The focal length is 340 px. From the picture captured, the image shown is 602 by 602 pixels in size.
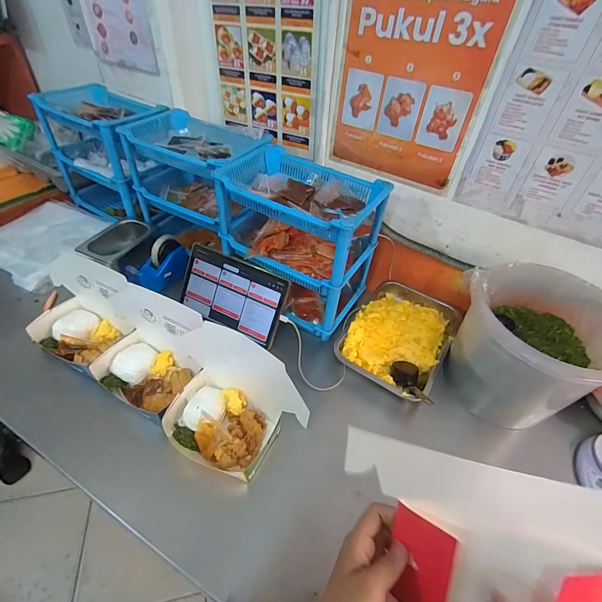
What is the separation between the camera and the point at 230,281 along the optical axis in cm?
76.7

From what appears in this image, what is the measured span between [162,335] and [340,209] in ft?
1.427

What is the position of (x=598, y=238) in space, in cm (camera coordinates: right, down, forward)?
(55.0, -11.6, 62.7)

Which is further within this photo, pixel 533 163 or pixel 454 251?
pixel 454 251

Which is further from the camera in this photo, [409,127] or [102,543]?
[102,543]

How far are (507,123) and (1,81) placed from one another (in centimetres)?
177.7

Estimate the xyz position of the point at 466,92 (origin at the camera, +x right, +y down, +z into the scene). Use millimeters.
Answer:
(299, -376, 612)

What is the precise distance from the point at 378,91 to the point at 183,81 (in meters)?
0.506

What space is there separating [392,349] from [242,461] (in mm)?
374

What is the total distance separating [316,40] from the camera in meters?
0.690

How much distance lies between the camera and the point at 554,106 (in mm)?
558

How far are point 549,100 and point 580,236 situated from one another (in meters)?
0.253

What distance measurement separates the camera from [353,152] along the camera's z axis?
30.87 inches

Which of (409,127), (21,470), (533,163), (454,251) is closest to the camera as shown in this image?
(533,163)

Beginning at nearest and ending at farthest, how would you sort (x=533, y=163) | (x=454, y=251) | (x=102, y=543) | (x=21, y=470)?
(x=533, y=163) < (x=454, y=251) < (x=102, y=543) < (x=21, y=470)

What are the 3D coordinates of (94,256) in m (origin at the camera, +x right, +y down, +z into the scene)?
(-0.495, -0.106, 0.813)

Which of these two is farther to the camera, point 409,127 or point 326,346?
point 326,346

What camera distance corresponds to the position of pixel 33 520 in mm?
1174

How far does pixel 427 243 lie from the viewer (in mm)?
824

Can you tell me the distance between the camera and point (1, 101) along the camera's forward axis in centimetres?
141.8

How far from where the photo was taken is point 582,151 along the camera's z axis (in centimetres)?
57.2

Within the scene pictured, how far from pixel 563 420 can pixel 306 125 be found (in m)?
0.848

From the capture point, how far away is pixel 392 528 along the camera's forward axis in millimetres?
333
